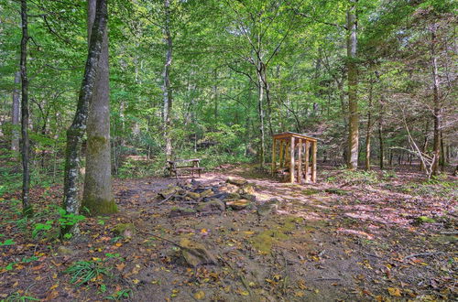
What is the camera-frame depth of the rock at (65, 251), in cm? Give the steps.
Edge pixels: (57, 249), (73, 253)
True span across the view ≈ 23.2 cm
Span in pixels = √((73 - 57)² + (253 - 249)²) = 16 px
Focal length ≈ 210 px
Depth = focal length × true span / span in pixels = 210 × 23.2 / 16 = 304.5 cm
